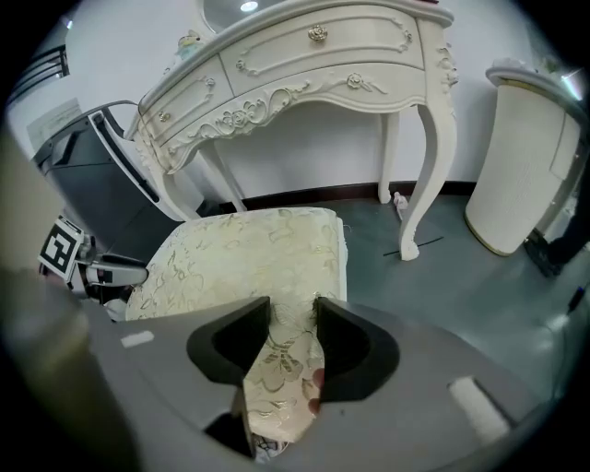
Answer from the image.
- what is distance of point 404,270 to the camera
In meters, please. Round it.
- 0.46 m
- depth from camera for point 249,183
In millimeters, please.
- 870 mm
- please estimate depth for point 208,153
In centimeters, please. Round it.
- 65 cm
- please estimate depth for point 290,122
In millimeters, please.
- 561 mm
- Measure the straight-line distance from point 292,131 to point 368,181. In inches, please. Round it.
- 19 in
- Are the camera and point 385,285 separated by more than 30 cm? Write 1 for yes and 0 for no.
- 1
